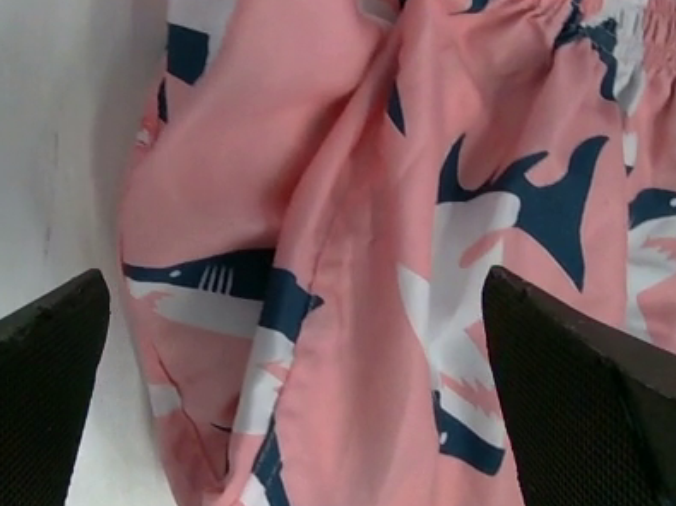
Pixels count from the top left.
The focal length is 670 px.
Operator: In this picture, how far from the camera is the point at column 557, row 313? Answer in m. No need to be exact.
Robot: About 0.12 meters.
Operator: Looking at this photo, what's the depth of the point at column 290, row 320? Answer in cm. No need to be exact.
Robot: Estimated at 18 centimeters.
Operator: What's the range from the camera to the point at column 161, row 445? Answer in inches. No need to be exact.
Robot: It's 8 inches away.
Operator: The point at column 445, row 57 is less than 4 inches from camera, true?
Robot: no
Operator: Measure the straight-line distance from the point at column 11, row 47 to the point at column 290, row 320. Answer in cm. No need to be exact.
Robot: approx 10 centimeters
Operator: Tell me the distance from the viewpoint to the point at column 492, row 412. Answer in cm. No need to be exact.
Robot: Depth: 24 centimeters.
